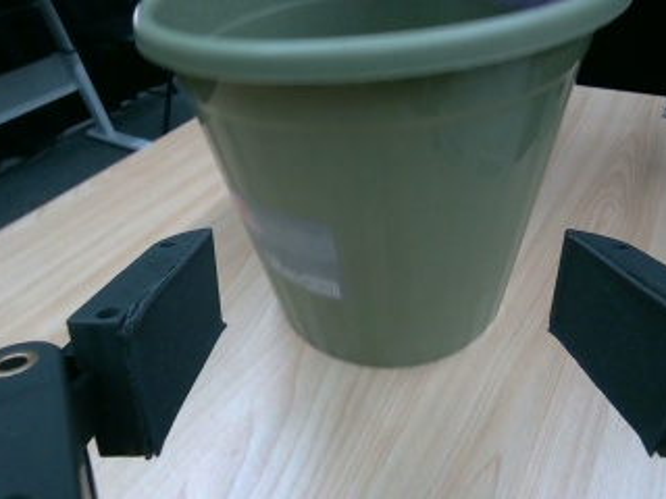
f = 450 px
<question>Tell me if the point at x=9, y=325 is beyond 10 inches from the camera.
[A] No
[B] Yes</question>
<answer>B</answer>
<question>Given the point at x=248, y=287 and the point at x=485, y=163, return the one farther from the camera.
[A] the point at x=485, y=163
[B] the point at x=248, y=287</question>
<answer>B</answer>
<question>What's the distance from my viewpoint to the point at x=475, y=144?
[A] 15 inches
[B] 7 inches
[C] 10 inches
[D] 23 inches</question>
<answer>B</answer>
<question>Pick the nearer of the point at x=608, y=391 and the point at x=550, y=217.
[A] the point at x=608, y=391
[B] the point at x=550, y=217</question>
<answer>A</answer>
